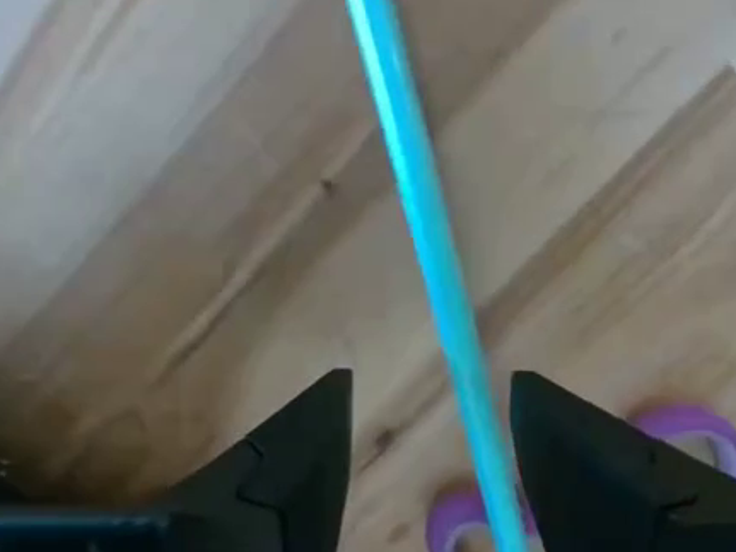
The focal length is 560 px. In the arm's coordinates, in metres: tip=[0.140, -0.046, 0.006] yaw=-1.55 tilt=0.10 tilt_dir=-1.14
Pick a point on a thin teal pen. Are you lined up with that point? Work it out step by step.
Thin teal pen: pixel (379, 40)
Spot straight below the gripper: (430, 371)
Gap right in the picture ≈ -0.011 m
Gap up in the picture ≈ 0.065 m
Picture right, in the arm's axes = (cos(yaw), sin(yaw)) = (cos(-1.55), sin(-1.55)) = (0.021, -1.000)
Picture up, in the arm's axes = (-sin(yaw), cos(yaw)) = (1.000, 0.021)
Move = gap right × picture right + gap up × picture up = -0.011 × (0.021, -1.000) + 0.065 × (1.000, 0.021) = (0.065, 0.012) m
New position = tip + move = (0.140, -0.046) + (0.065, 0.012) = (0.205, -0.034) m
Distance to move = √(0.065² + 0.012²) = 0.066 m
Lined up (within 0.02 m)? 0.066 ≥ 0.02, so no
